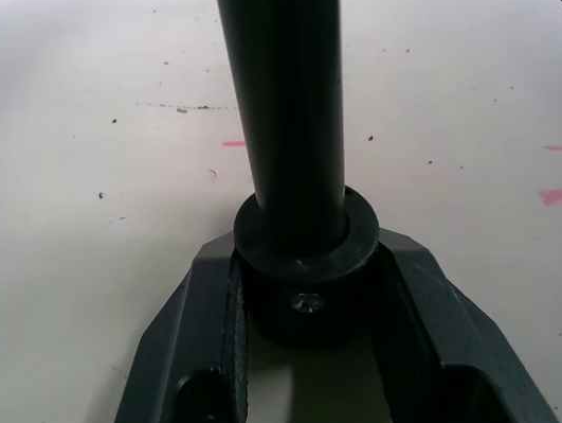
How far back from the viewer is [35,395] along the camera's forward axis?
0.085 metres

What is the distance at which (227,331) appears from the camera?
0.206 ft

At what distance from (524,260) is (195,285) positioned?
7.8 cm

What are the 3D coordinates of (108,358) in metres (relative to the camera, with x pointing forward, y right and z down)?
(0.089, -0.038, 0.032)

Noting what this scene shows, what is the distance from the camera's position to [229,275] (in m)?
0.072

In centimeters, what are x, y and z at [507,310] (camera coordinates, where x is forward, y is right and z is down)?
(9.0, 4.8, 2.1)

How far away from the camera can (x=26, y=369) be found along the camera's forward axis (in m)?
0.088

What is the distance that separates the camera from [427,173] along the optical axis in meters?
0.121

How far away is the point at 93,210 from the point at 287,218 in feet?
0.234

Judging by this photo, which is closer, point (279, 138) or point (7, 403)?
point (279, 138)

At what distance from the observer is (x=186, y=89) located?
6.20 inches

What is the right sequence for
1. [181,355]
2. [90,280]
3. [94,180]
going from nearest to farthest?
[181,355] → [90,280] → [94,180]

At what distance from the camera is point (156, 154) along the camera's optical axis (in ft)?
0.435

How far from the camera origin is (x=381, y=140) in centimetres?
13.1

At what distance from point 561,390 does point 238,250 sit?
0.218ft

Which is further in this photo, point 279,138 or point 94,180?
point 94,180

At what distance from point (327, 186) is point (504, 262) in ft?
0.184

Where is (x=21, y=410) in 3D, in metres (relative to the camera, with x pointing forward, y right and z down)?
(0.083, -0.053, 0.041)

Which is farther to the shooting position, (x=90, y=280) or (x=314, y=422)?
(x=90, y=280)

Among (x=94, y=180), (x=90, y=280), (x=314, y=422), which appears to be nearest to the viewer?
(x=314, y=422)

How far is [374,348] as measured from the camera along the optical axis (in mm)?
86

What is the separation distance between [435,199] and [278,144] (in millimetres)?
66
